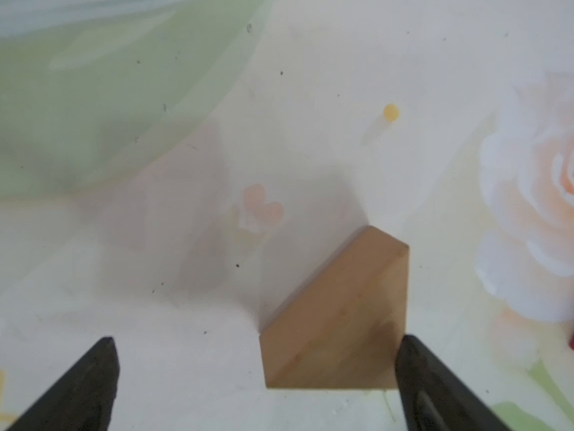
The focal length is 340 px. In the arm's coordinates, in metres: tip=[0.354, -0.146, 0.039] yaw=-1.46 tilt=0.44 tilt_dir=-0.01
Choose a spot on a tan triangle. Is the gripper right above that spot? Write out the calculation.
Tan triangle: pixel (336, 323)
Going straight down, the gripper lands at: (257, 309)
Offset right in the image: about 0.023 m
Offset up in the image: about 0.007 m, ignoring height (the point only appears below the landing spot because of the viewpoint)
Image right, in the arm's axes = (cos(yaw), sin(yaw)) = (cos(-1.46), sin(-1.46)) = (0.111, -0.994)
Image up, in the arm's axes = (-sin(yaw), cos(yaw)) = (0.994, 0.111)
Move = offset right * image right + offset up * image up = 0.023 * (0.111, -0.994) + 0.007 * (0.994, 0.111) = (0.010, -0.022) m
New position = tip + move = (0.354, -0.146) + (0.010, -0.022) = (0.364, -0.168) m
Distance to move = sqrt(0.010^2 + (-0.022)^2) = 0.024 m
Lined up (within 0.02 m)? 0.024 >= 0.02, so no
